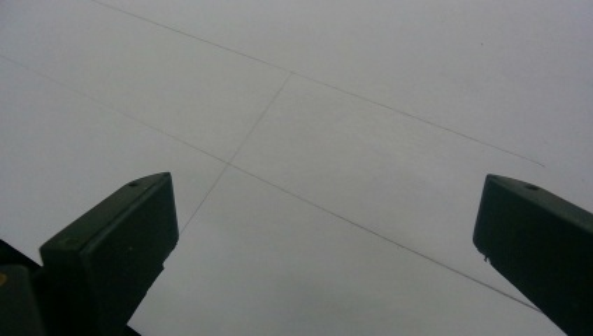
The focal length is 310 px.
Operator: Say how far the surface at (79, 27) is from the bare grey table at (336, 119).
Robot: 25.5 cm
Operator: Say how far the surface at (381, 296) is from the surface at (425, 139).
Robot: 11.1 cm
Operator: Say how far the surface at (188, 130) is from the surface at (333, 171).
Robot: 11.0 cm
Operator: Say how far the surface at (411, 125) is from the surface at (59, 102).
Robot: 27.3 cm
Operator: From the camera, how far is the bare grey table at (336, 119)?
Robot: Somewhere near 22.3 cm.
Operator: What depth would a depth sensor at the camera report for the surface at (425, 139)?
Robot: Approximately 21.3 cm.
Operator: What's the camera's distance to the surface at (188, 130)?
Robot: 22.4 cm or so.
